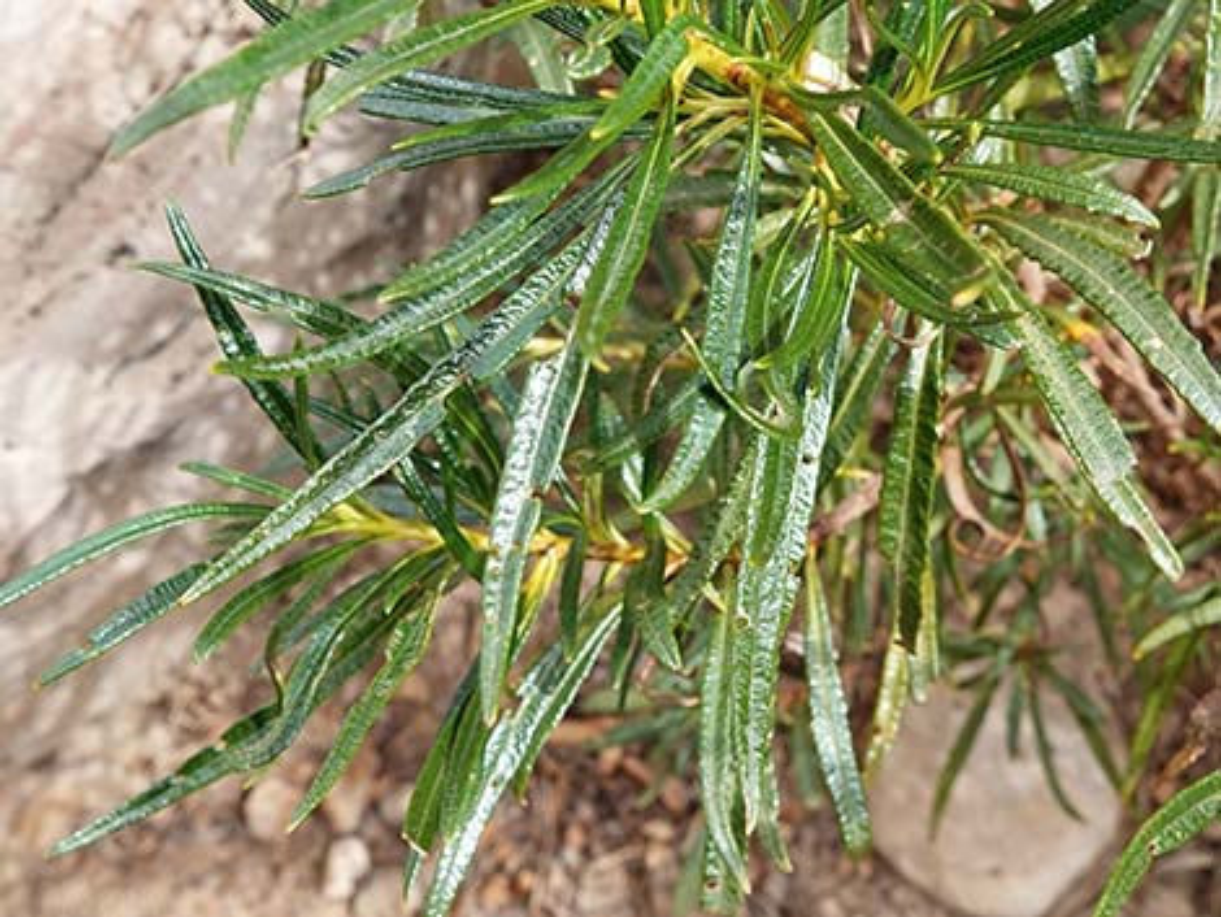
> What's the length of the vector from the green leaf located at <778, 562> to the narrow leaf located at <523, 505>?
5.9 centimetres
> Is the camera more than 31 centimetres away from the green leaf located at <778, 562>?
yep
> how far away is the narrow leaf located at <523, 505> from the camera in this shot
44.1 centimetres
